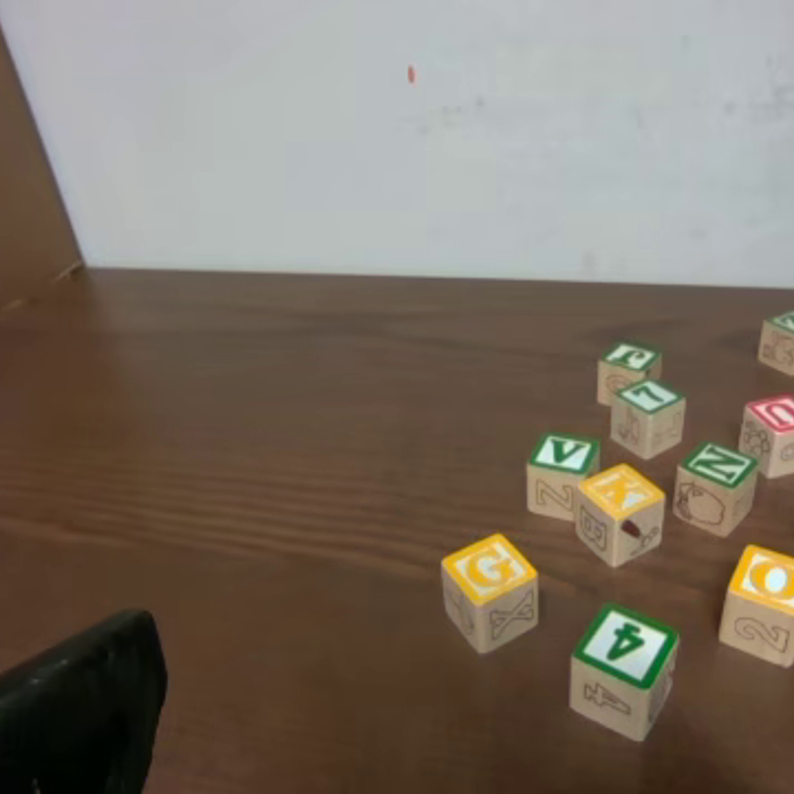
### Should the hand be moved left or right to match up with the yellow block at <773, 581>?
right

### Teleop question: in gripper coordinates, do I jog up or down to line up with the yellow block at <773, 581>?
down

